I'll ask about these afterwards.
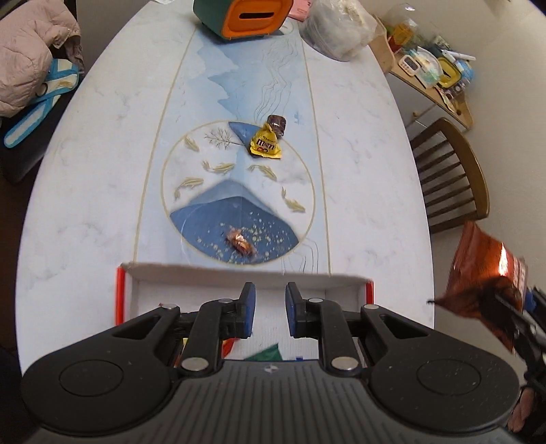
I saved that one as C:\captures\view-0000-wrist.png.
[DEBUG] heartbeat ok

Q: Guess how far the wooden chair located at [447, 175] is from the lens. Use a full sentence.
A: The distance between the lens and the wooden chair located at [447, 175] is 916 millimetres.
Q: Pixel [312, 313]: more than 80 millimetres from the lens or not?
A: Yes
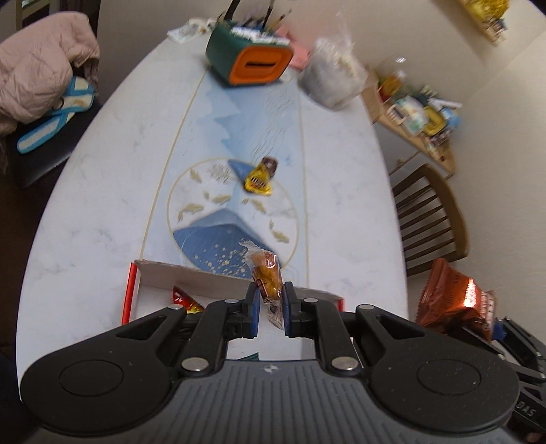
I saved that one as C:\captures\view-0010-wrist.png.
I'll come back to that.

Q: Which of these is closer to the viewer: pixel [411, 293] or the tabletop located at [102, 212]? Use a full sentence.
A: Looking at pixel [411, 293] and the tabletop located at [102, 212], the camera sits closer to the tabletop located at [102, 212].
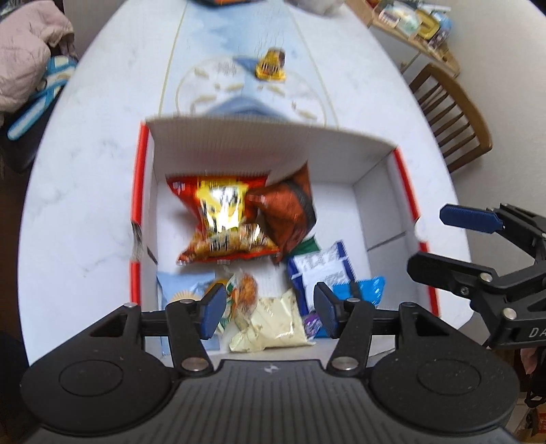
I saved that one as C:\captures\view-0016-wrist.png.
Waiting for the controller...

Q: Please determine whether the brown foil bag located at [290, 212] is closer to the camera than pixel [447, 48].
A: Yes
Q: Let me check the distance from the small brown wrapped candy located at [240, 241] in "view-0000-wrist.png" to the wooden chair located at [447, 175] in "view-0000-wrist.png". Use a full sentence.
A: The distance separating the small brown wrapped candy located at [240, 241] in "view-0000-wrist.png" and the wooden chair located at [447, 175] in "view-0000-wrist.png" is roughly 1032 millimetres.
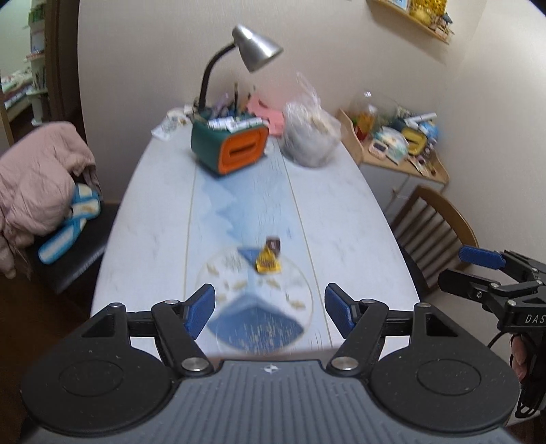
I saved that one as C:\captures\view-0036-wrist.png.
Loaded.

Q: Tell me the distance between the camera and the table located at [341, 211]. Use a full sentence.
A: From the lens, the table located at [341, 211] is about 756 millimetres away.
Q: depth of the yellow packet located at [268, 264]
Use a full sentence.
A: The yellow packet located at [268, 264] has a depth from the camera of 555 millimetres.
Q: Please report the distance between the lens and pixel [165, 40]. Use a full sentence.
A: Pixel [165, 40] has a depth from the camera of 764 millimetres.
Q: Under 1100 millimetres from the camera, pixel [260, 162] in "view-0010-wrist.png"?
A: Yes
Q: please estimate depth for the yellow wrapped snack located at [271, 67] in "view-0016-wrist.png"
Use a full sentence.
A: Relative to the camera, the yellow wrapped snack located at [271, 67] in "view-0016-wrist.png" sits at a depth of 382 millimetres.
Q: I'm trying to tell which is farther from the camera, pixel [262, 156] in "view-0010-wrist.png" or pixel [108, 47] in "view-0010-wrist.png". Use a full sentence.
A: Ranking pixel [262, 156] in "view-0010-wrist.png" and pixel [108, 47] in "view-0010-wrist.png" by depth, the farther comes out as pixel [108, 47] in "view-0010-wrist.png".
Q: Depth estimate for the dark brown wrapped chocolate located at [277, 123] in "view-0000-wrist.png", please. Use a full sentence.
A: The distance from the camera to the dark brown wrapped chocolate located at [277, 123] in "view-0000-wrist.png" is 416 millimetres.
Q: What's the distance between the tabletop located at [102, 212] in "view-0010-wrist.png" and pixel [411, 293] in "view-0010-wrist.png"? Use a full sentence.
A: Pixel [411, 293] in "view-0010-wrist.png" lies at a distance from the tabletop located at [102, 212] in "view-0010-wrist.png" of about 1360 millimetres.
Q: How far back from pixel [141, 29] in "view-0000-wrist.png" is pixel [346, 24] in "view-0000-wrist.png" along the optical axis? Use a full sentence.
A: Along the depth axis, pixel [346, 24] in "view-0000-wrist.png" lies beyond pixel [141, 29] in "view-0000-wrist.png" by 86 millimetres.
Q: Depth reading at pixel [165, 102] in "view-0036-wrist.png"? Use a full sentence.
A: Judging by eye, pixel [165, 102] in "view-0036-wrist.png" is 983 millimetres from the camera.
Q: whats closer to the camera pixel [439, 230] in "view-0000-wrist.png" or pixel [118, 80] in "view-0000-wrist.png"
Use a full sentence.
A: Comparing pixel [439, 230] in "view-0000-wrist.png" with pixel [118, 80] in "view-0000-wrist.png", the nearer to the camera is pixel [118, 80] in "view-0000-wrist.png".
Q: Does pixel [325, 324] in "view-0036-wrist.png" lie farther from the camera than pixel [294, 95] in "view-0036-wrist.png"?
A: No
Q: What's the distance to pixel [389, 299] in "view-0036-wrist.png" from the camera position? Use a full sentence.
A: The distance from the camera to pixel [389, 299] in "view-0036-wrist.png" is 584 millimetres.
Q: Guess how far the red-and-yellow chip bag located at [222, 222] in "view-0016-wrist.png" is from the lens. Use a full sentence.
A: Judging by eye, the red-and-yellow chip bag located at [222, 222] in "view-0016-wrist.png" is 227 millimetres from the camera.
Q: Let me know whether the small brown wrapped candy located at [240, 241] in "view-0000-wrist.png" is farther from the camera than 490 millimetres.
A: No
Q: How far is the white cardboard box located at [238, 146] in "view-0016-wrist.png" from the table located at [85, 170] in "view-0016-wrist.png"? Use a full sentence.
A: The table located at [85, 170] in "view-0016-wrist.png" lies at a distance from the white cardboard box located at [238, 146] in "view-0016-wrist.png" of about 206 millimetres.
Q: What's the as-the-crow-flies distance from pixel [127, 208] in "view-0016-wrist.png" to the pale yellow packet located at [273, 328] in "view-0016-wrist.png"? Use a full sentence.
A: Measured in 3D, the distance from pixel [127, 208] in "view-0016-wrist.png" to the pale yellow packet located at [273, 328] in "view-0016-wrist.png" is 209 millimetres.
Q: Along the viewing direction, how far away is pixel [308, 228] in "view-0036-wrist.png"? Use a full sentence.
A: The depth at pixel [308, 228] in "view-0036-wrist.png" is 679 millimetres.
